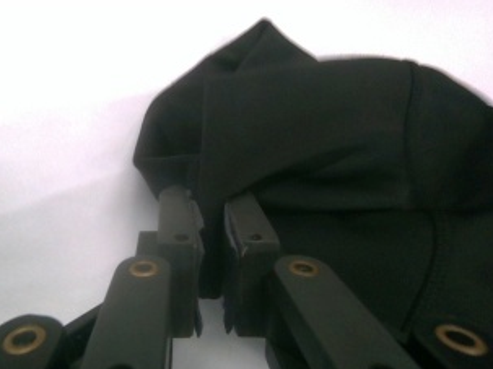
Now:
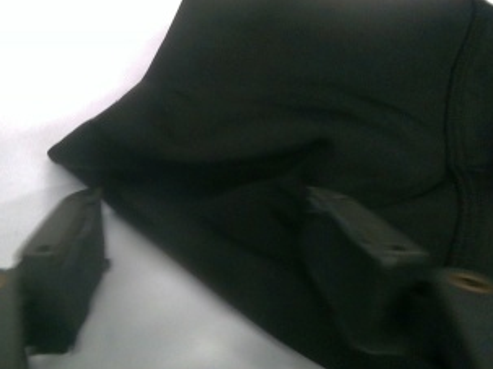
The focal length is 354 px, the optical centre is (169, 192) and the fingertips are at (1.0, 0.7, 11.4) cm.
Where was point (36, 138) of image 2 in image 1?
[39, 193]
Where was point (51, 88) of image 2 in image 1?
[48, 142]
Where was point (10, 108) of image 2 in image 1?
[12, 163]
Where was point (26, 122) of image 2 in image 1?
[29, 177]
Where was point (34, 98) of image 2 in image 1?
[34, 153]
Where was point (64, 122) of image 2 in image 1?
[63, 175]
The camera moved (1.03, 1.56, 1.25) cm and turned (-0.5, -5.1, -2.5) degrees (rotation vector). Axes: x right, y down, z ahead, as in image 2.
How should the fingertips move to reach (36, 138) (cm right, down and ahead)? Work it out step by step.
In image 1: (39, 193)
Lens distortion: small
With the camera's turn undone = (39, 193) rotated by (0.5, 5.1, 2.5) degrees = (74, 185)
Shift in y = 185 - 138 = 47 px
Pixels from centre = 185 - 192 = -7 px
Depth = (focal length × move down - pixels from centre × move ahead) / shift = (354 × 1.56 - (-7) × 1.25) / 47 = (552.24 - (-8.75)) / 47 = 560.99 / 47 = 11.9 cm
Right of the camera = (x - centre x) × depth / focal length = (36 - 169) × 11.9 / 354 = -4.5 cm
Down from the camera = (y - centre y) × depth / focal length = (138 - 192) × 11.9 / 354 = -1.8 cm
Offset = (right, down, depth) - fingertips = (-4.5, -1.8, 11.9) - (1.0, 0.7, 11.4) = (-5.5, -2.5, 0.5) cm
If I closed now, would that point be between the fingertips? no
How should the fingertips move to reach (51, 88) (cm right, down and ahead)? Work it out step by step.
In image 1: (48, 142)
Lens distortion: small
With the camera's turn undone = (48, 142) rotated by (0.5, 5.1, 2.5) degrees = (84, 136)
Shift in y = 136 - 88 = 48 px
Pixels from centre = 136 - 192 = -56 px
Depth = (focal length × move down - pixels from centre × move ahead) / shift = (354 × 1.56 - (-56) × 1.25) / 48 = (552.24 - (-70)) / 48 = 622.24 / 48 = 13.0 cm
Right of the camera = (x - centre x) × depth / focal length = (51 - 169) × 13.0 / 354 = -4.3 cm
Down from the camera = (y - centre y) × depth / focal length = (88 - 192) × 13.0 / 354 = -3.8 cm
Offset = (right, down, depth) - fingertips = (-4.3, -3.8, 13.0) - (1.0, 0.7, 11.4) = (-5.3, -4.5, 1.6) cm
If I closed now, would that point be between the fingertips? no
